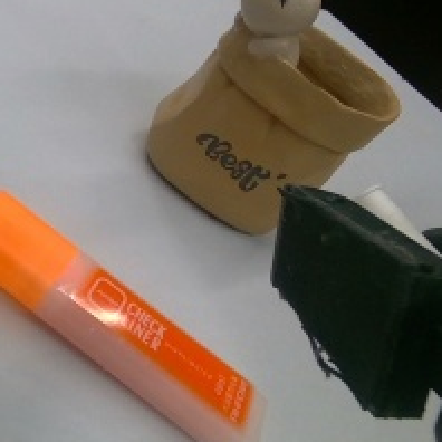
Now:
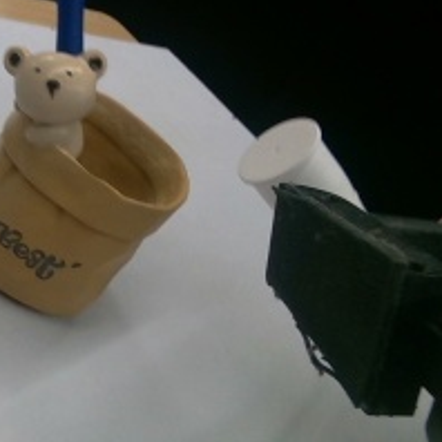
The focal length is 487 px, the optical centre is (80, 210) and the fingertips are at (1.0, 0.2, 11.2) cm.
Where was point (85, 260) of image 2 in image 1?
[291, 171]
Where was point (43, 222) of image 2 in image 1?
[255, 132]
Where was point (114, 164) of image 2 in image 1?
[321, 84]
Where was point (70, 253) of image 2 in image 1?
[277, 164]
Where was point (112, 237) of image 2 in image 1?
[323, 148]
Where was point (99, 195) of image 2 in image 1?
[317, 104]
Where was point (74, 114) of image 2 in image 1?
[298, 26]
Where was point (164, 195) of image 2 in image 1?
[375, 111]
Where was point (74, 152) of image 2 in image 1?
[294, 63]
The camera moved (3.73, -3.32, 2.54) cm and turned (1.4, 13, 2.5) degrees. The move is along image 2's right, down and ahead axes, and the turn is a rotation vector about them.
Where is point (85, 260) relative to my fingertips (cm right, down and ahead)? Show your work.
Match in image 1: (291, 171)
Lens distortion: small
Without the rotation = (291, 171) rotated by (-1.4, -13, -2.5) degrees = (168, 179)
Disparity in x = 168 - 85 = 83 px
Pixels from centre = 168 - 80 = 88 px
Depth = (focal length * move right - pixels from centre * move ahead) / disparity = (487 * 3.73 - 88 * 2.54) / 83 = (1816.51 - 223.52) / 83 = 1592.99 / 83 = 19.2 cm
Right of the camera = (x - centre x) * depth / focal length = (85 - 80) * 19.2 / 487 = 0.2 cm
Down from the camera = (y - centre y) * depth / focal length = (260 - 210) * 19.2 / 487 = 2.0 cm
Offset = (right, down, depth) - fingertips = (0.2, 2.0, 19.2) - (1.0, 0.2, 11.2) = (-0.8, 1.8, 8.0) cm
Between the fingers? no
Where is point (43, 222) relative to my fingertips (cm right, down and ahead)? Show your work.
Match in image 1: (255, 132)
Lens distortion: small
Without the rotation = (255, 132) rotated by (-1.4, -13, -2.5) degrees = (134, 143)
Disparity in x = 134 - 43 = 91 px
Pixels from centre = 134 - 80 = 54 px
Depth = (focal length * move right - pixels from centre * move ahead) / disparity = (487 * 3.73 - 54 * 2.54) / 91 = (1816.51 - 137.16) / 91 = 1679.35 / 91 = 18.5 cm
Right of the camera = (x - centre x) * depth / focal length = (43 - 80) * 18.5 / 487 = -1.4 cm
Down from the camera = (y - centre y) * depth / focal length = (222 - 210) * 18.5 / 487 = 0.5 cm
Offset = (right, down, depth) - fingertips = (-1.4, 0.5, 18.5) - (1.0, 0.2, 11.2) = (-2.4, 0.3, 7.3) cm
Between the fingers? no
